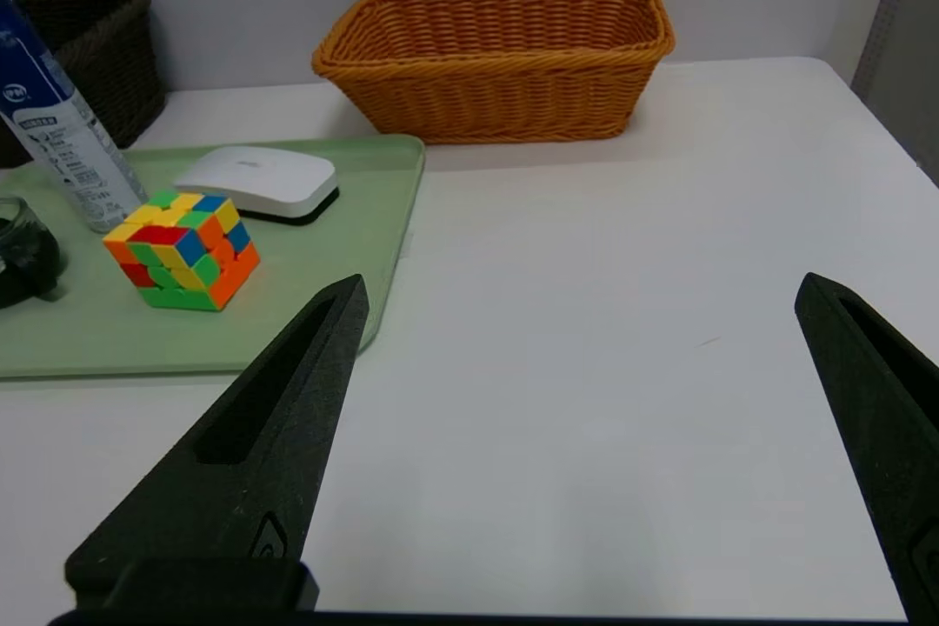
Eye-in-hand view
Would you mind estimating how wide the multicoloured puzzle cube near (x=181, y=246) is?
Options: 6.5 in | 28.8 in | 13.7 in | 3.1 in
3.1 in
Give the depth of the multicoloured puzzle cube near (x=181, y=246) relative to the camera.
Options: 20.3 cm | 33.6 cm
33.6 cm
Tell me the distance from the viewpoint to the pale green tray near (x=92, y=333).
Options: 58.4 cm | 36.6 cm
36.6 cm
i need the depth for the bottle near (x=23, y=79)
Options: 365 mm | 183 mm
365 mm
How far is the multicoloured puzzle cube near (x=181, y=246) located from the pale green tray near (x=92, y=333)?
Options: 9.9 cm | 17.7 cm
9.9 cm
